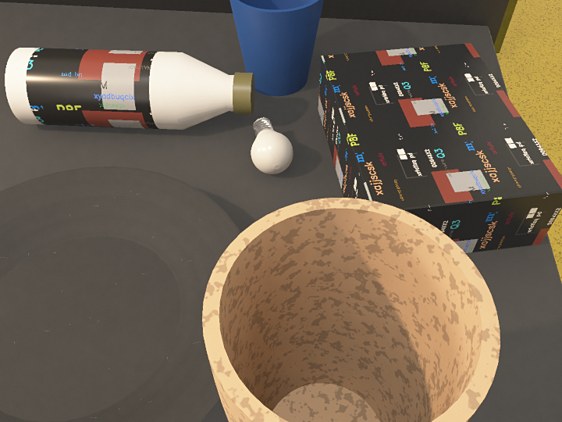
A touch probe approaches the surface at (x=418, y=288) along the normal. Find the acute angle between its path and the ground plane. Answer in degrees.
2°
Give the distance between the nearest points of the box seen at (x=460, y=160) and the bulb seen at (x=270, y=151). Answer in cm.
3 cm
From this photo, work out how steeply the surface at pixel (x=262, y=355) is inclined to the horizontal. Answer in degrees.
85°
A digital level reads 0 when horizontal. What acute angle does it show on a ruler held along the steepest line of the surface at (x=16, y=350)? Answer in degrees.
0°
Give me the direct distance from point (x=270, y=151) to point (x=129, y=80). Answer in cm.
11 cm
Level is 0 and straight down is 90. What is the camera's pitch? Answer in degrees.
49°
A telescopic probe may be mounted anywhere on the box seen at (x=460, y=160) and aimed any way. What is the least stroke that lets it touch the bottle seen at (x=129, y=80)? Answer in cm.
5 cm
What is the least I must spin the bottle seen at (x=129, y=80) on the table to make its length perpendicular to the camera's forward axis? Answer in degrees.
4°
